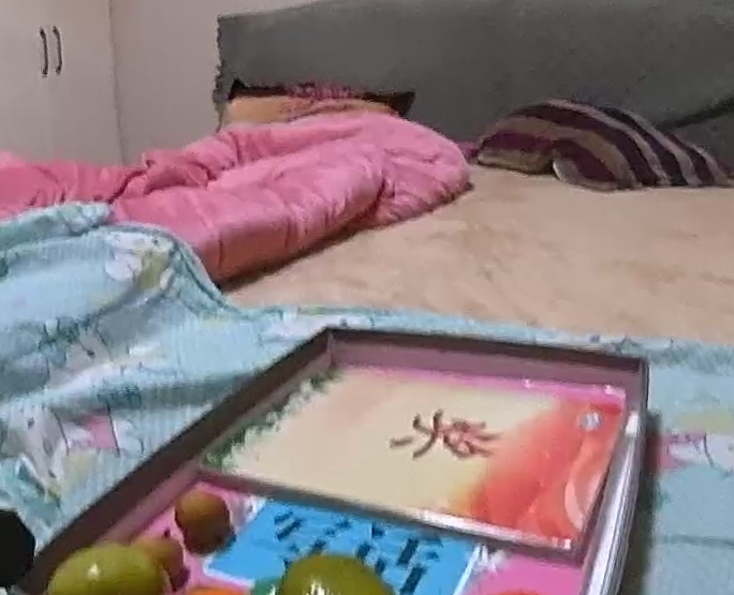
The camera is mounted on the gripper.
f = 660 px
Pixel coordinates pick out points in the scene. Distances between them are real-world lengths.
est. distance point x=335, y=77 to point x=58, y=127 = 1.30 m
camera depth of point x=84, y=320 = 0.54 m
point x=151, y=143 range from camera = 2.92 m
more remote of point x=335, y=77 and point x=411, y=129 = Point x=335, y=77
